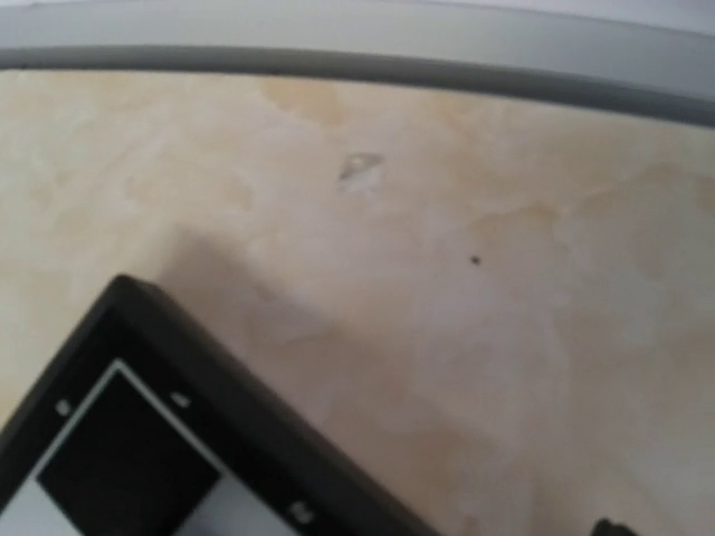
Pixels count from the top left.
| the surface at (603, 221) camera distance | 11.5cm |
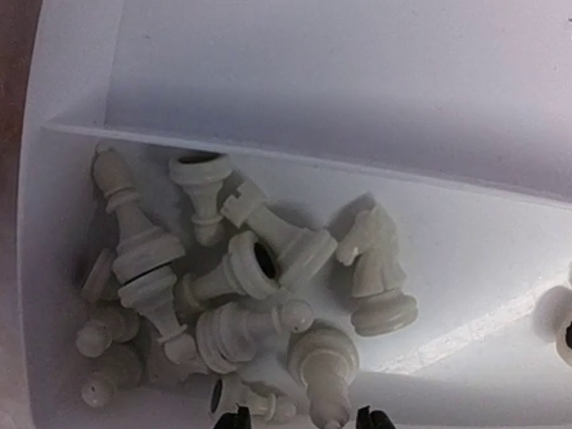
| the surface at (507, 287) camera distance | 12.3cm |
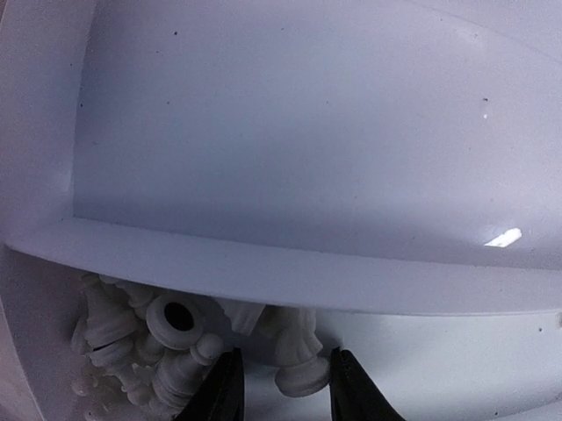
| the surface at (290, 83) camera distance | 7.9cm |
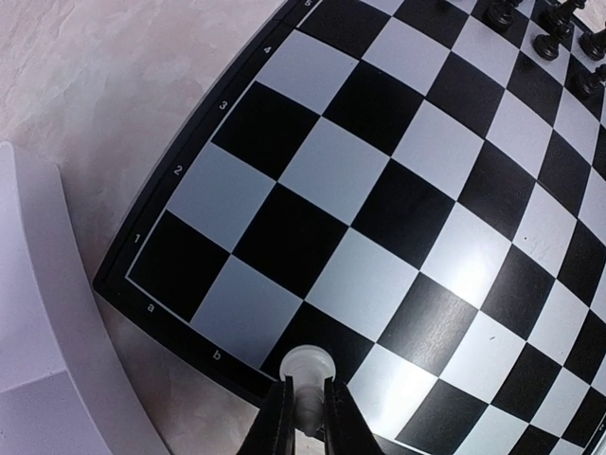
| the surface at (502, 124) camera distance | 12.7cm |
